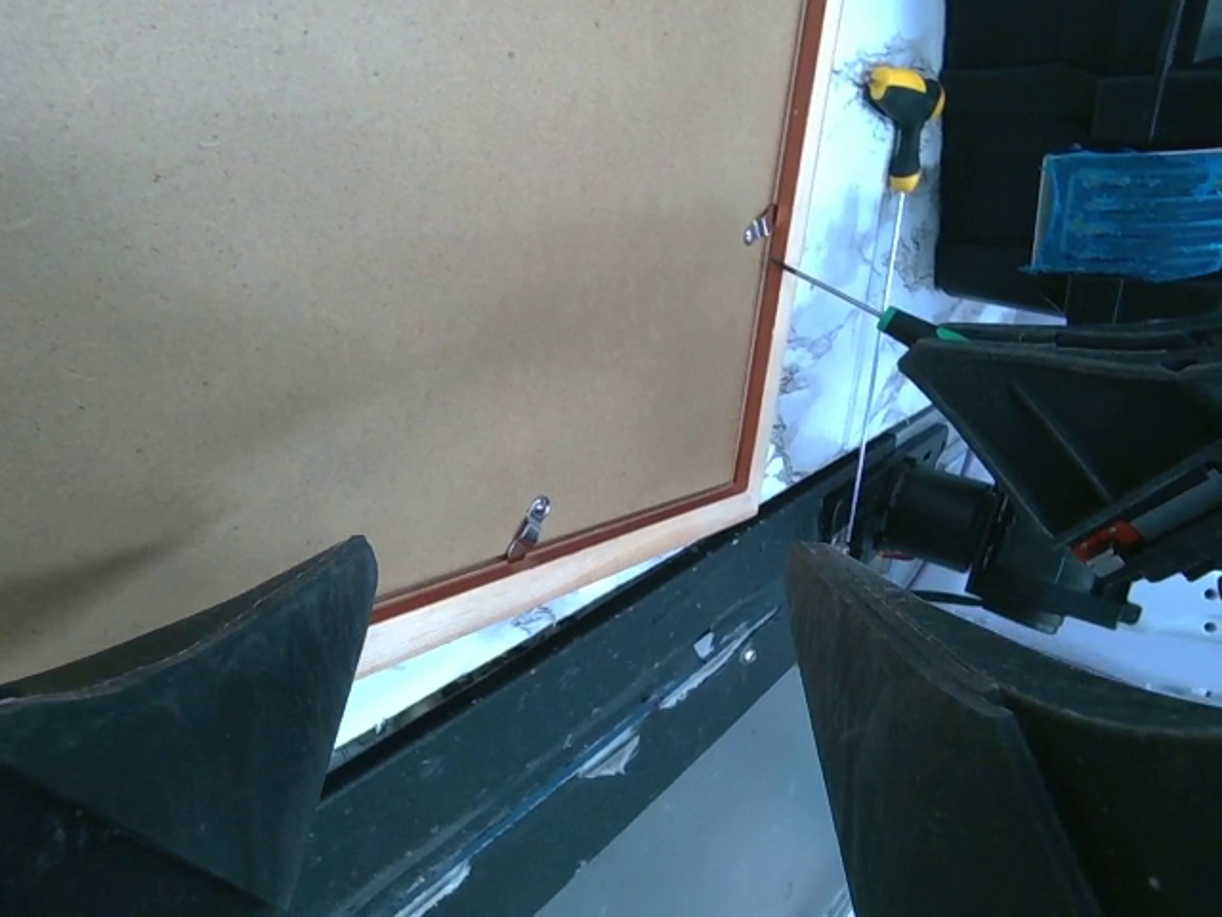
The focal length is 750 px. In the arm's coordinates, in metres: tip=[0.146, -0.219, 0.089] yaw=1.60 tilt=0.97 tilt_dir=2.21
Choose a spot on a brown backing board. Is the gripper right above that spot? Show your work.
Brown backing board: at (388, 276)
Spot straight below the gripper: (386, 479)
Error right in the picture ~ 0.006 m
Error up in the picture ~ 0.050 m
Picture right, in the arm's axes = (cos(yaw), sin(yaw)) = (cos(1.60), sin(1.60)) = (-0.029, 1.000)
Picture up, in the arm's axes = (-sin(yaw), cos(yaw)) = (-1.000, -0.029)
Move = error right * picture right + error up * picture up = 0.006 * (-0.029, 1.000) + 0.050 * (-1.000, -0.029) = (-0.050, 0.005) m
New position = tip + move = (0.146, -0.219) + (-0.050, 0.005) = (0.096, -0.214) m
Distance to move = sqrt((-0.050)**2 + 0.005**2) = 0.050 m
Lined up (within 0.02 m)? 0.050 >= 0.02, so no
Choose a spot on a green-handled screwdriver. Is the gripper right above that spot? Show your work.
Green-handled screwdriver: at (902, 325)
Spot straight below the gripper: (386, 479)
Error right in the picture ~ 0.178 m
Error up in the picture ~ 0.019 m
Picture right, in the arm's axes = (cos(yaw), sin(yaw)) = (cos(1.60), sin(1.60)) = (-0.029, 1.000)
Picture up, in the arm's axes = (-sin(yaw), cos(yaw)) = (-1.000, -0.029)
Move = error right * picture right + error up * picture up = 0.178 * (-0.029, 1.000) + 0.019 * (-1.000, -0.029) = (-0.024, 0.177) m
New position = tip + move = (0.146, -0.219) + (-0.024, 0.177) = (0.122, -0.042) m
Distance to move = sqrt((-0.024)**2 + 0.177**2) = 0.179 m
Lined up (within 0.02 m)? 0.179 >= 0.02, so no
